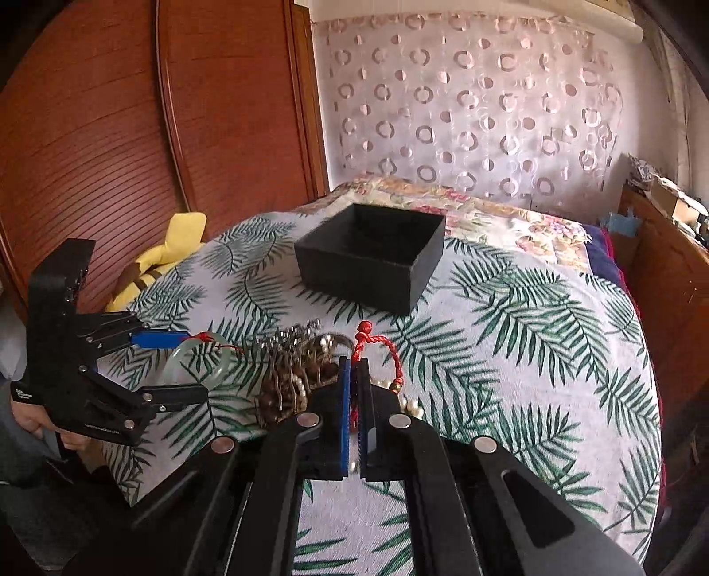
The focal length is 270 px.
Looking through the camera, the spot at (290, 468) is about 6.2cm away.
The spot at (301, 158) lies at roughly 125.9cm from the camera.
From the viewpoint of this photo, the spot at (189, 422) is 18.2cm away.
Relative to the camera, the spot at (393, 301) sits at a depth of 24.7cm.
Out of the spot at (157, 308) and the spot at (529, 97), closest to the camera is the spot at (157, 308).
